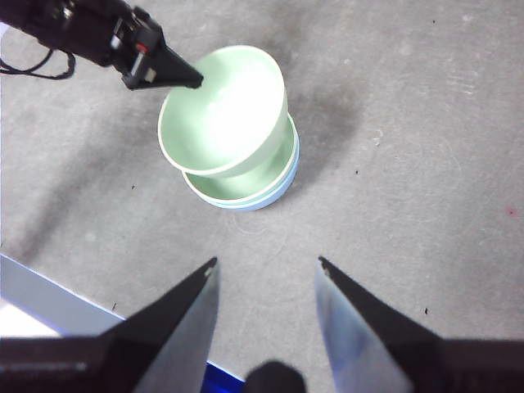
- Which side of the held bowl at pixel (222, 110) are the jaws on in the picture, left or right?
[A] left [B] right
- B
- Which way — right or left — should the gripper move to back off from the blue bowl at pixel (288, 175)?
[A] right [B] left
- B
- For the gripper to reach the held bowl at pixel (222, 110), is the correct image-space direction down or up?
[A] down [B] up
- B
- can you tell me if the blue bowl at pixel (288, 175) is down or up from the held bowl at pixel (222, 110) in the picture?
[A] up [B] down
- B
